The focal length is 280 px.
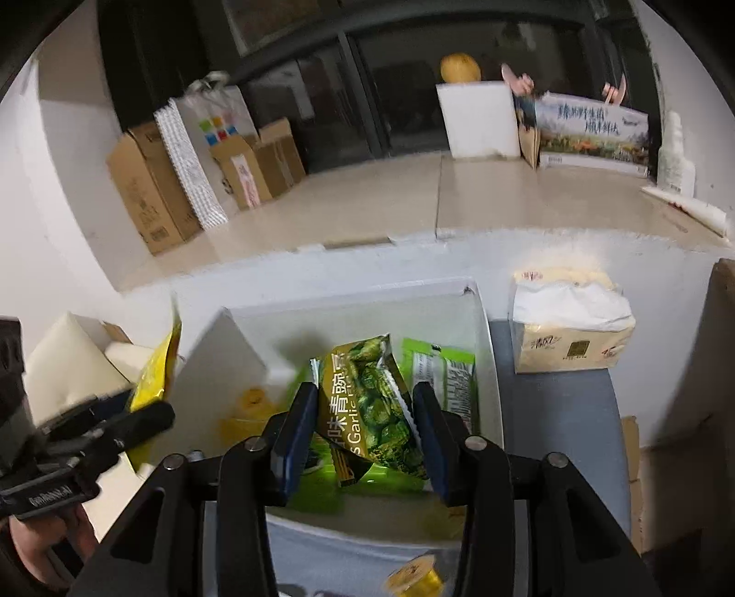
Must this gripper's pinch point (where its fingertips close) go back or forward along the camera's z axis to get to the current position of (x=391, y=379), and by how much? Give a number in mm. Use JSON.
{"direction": "back", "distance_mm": 24}

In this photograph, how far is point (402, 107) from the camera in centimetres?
62.9

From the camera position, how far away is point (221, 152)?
1.895 feet

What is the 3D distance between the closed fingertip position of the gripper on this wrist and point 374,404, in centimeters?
2.8

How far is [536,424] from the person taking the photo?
8.86 inches

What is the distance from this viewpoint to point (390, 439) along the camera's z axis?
0.10 m

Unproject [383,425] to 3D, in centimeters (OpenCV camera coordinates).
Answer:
(0.8, 4.0, 9.8)

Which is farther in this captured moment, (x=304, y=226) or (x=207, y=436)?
(x=304, y=226)

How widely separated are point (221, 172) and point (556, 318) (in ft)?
2.65

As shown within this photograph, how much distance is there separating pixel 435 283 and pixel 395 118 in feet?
2.24

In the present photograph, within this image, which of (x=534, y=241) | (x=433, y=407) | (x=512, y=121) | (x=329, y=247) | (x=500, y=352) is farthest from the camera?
(x=512, y=121)

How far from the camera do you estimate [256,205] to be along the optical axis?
2.257 ft

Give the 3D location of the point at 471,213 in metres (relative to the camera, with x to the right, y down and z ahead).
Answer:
(0.135, -0.129, 0.315)

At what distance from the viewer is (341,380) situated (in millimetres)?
109

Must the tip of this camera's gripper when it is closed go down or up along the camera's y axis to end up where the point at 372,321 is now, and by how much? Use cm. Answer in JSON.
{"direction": "up", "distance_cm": 3.3}

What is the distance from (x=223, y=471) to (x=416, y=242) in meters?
0.30

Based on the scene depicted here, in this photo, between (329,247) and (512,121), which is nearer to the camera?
(329,247)

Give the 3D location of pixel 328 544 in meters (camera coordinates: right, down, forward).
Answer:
(-0.030, 0.204, 0.192)

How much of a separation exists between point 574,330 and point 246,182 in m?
0.76

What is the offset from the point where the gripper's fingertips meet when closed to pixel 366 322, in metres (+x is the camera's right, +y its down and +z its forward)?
(0.003, -0.031, 0.155)

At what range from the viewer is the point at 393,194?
0.44 m

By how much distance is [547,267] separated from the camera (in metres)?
0.27

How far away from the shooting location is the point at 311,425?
0.10 m

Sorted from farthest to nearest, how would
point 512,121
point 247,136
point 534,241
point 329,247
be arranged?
point 247,136 > point 512,121 > point 329,247 > point 534,241

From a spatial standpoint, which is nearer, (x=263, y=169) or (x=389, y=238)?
(x=389, y=238)

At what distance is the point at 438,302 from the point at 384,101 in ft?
2.31

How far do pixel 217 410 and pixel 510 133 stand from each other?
71.5cm
